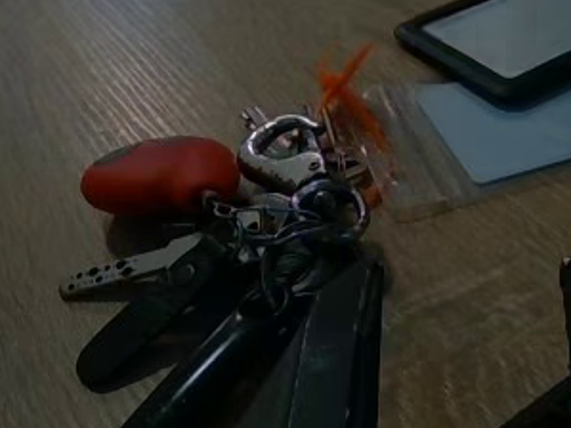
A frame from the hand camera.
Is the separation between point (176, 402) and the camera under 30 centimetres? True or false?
True
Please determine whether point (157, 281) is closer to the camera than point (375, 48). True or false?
True
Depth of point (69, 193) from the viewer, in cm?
24.6
